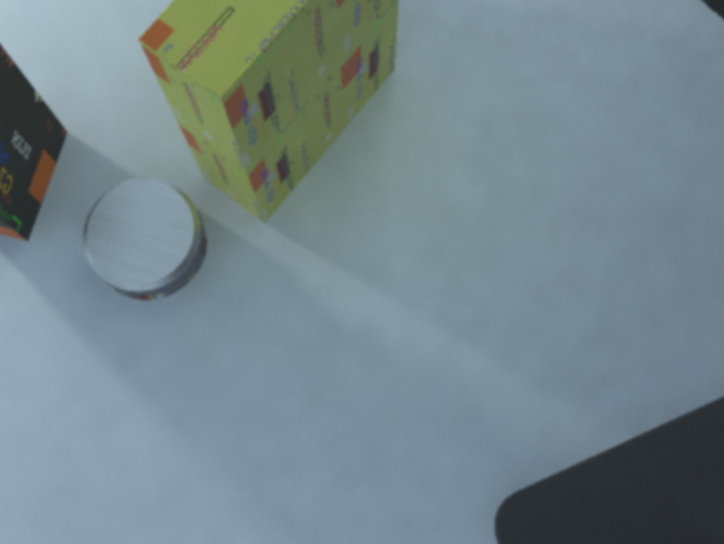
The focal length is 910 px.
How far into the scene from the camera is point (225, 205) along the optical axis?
67.3cm

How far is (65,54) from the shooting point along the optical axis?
709 mm

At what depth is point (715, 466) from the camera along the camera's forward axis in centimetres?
61.0

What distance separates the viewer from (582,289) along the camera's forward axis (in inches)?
25.71

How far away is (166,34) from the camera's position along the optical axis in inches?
19.03

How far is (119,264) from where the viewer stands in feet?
2.049

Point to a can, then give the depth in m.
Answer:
[145,239], 0.629 m

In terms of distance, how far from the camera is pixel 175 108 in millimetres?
558

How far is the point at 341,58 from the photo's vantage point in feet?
1.924
